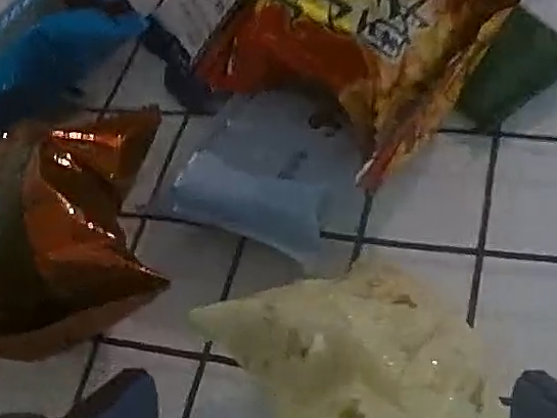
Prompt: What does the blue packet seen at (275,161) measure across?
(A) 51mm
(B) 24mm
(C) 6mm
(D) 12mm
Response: A

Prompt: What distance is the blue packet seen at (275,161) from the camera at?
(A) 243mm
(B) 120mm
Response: A

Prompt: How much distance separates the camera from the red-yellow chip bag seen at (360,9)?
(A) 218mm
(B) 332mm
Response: A

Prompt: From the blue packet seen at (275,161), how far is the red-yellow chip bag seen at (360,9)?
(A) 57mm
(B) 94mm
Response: A

